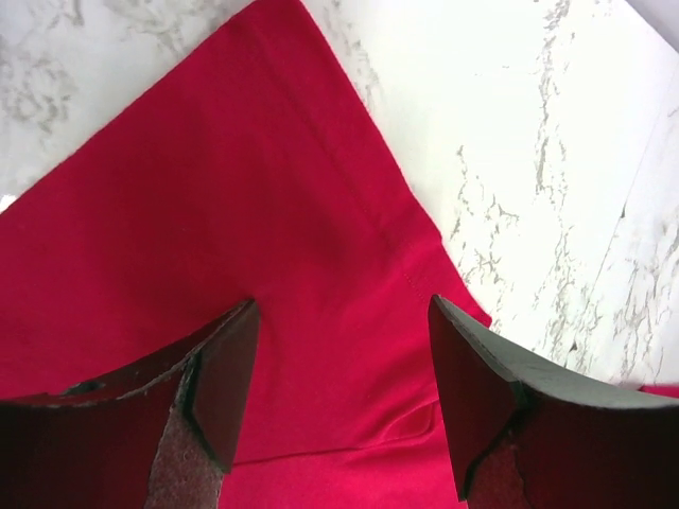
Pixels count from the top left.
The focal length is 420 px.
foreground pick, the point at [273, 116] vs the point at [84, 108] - The point at [84, 108].
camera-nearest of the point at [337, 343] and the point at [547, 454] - The point at [547, 454].
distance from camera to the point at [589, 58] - 198 millimeters.
